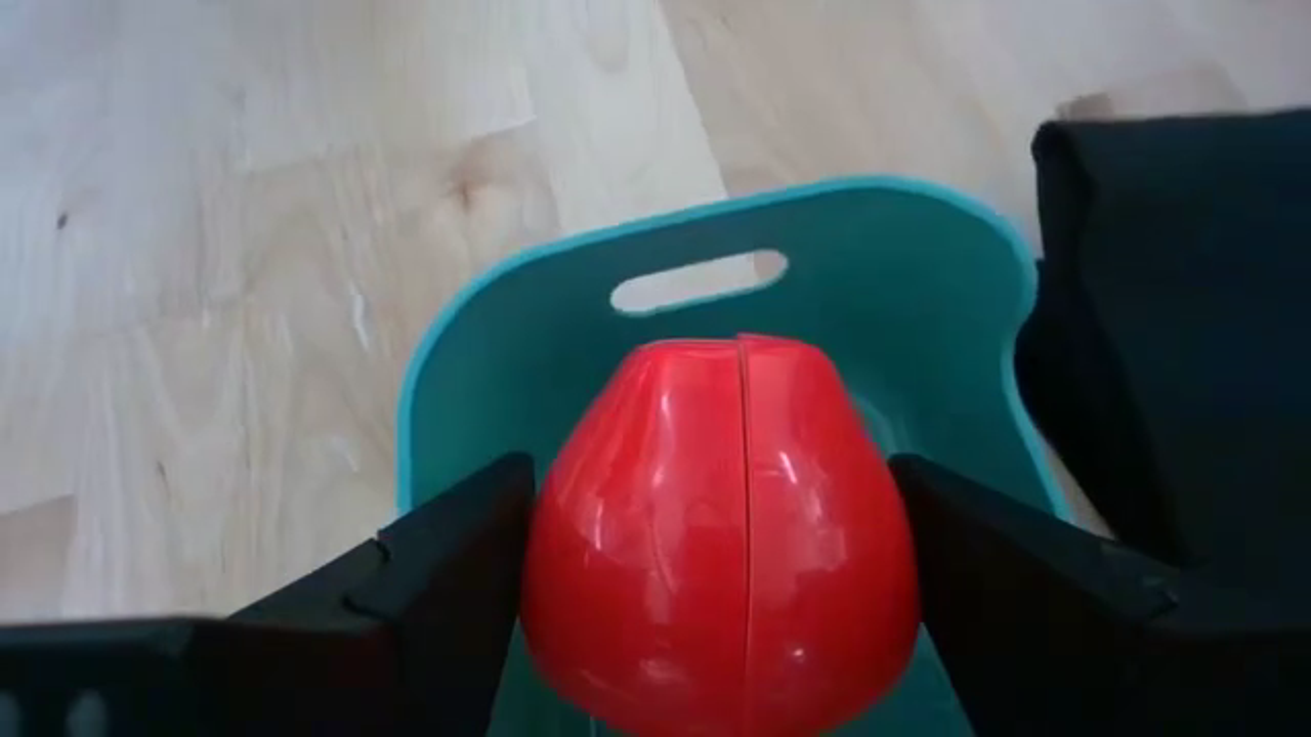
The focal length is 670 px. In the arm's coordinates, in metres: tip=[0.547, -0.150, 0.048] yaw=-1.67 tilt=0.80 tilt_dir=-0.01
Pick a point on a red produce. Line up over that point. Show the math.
Red produce: at (715, 535)
Going straight down, the gripper lands at: (721, 490)
Error right in the image ~ -0.001 m
Error up in the image ~ -0.013 m
Image right, in the arm's axes = (cos(yaw), sin(yaw)) = (cos(-1.67), sin(-1.67)) = (-0.099, -0.995)
Image up, in the arm's axes = (-sin(yaw), cos(yaw)) = (0.995, -0.099)
Move = error right * image right + error up * image up = -0.001 * (-0.099, -0.995) + (-0.013) * (0.995, -0.099) = (-0.013, 0.002) m
Goal = tip + move = (0.547, -0.150) + (-0.013, 0.002) = (0.534, -0.148) m
Distance to move = sqrt((-0.013)**2 + 0.002**2) = 0.013 m
Lined up before moving (within 0.02 m)? 0.013 < 0.02, so yes
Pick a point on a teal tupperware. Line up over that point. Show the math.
Teal tupperware: at (521, 336)
Going straight down, the gripper lands at: (721, 490)
Error right in the image ~ -0.035 m
Error up in the image ~ 0.028 m
Image right, in the arm's axes = (cos(yaw), sin(yaw)) = (cos(-1.67), sin(-1.67)) = (-0.099, -0.995)
Image up, in the arm's axes = (-sin(yaw), cos(yaw)) = (0.995, -0.099)
Move = error right * image right + error up * image up = -0.035 * (-0.099, -0.995) + 0.028 * (0.995, -0.099) = (0.031, 0.032) m
Goal = tip + move = (0.547, -0.150) + (0.031, 0.032) = (0.578, -0.118) m
Distance to move = sqrt(0.031**2 + 0.032**2) = 0.045 m
Lined up before moving (within 0.02 m)? 0.045 >= 0.02, so no
